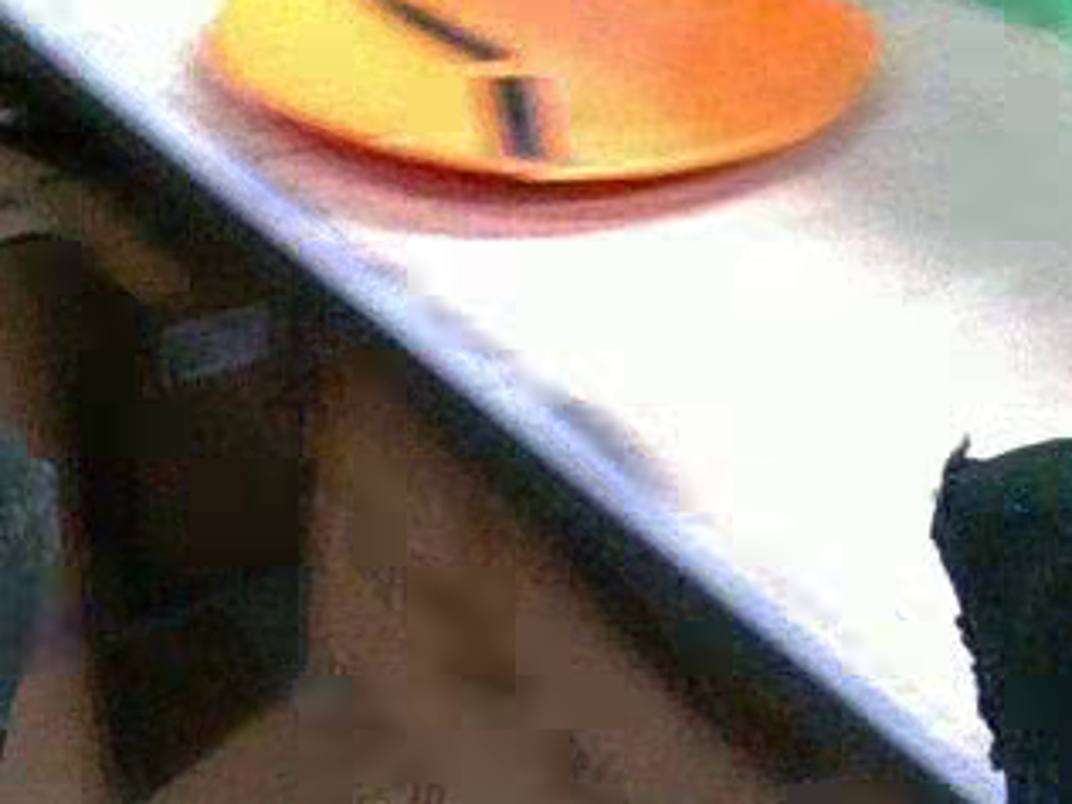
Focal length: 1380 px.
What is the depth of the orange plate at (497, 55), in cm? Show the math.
Actual size: about 21.0 cm
Edge pixels: (218, 20), (854, 100)
Size in pixels = sqrt((854 - 218)^2 + (100 - 20)^2) = 641 px
Distance = focal length * actual size / size in pixels = 1380 * 21.0 / 641 = 45.2 cm
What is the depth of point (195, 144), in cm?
41.2
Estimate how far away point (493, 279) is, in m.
0.359
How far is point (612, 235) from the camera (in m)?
0.381
